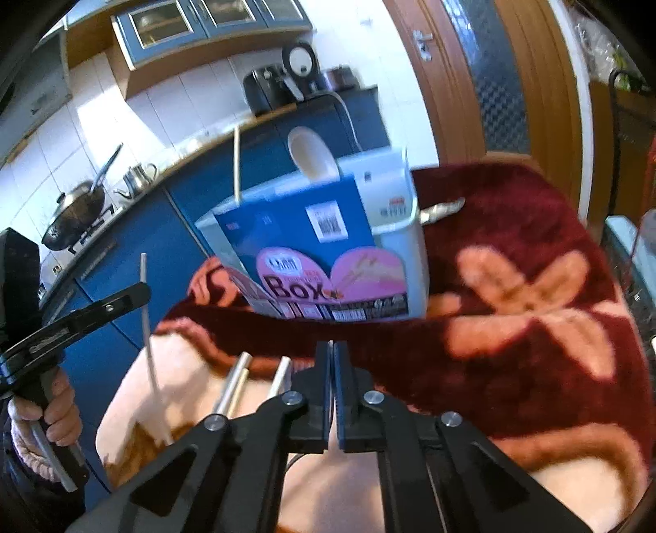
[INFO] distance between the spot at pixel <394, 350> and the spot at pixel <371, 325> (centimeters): 3.1
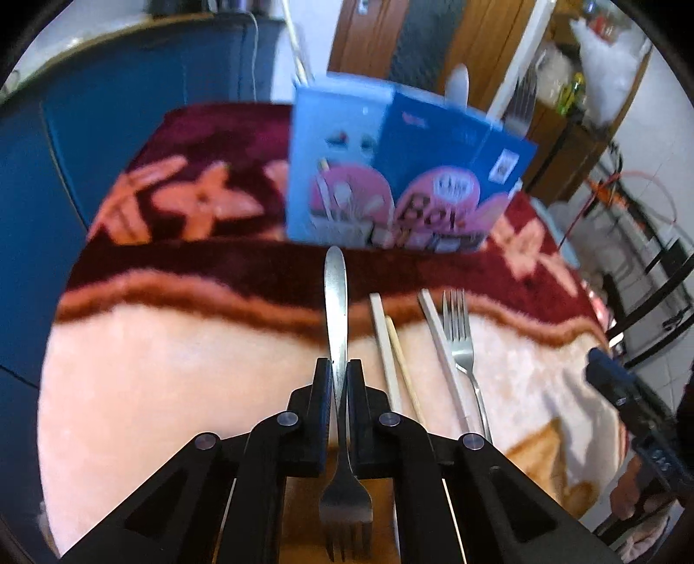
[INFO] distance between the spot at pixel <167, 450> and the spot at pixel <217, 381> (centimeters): 5.1
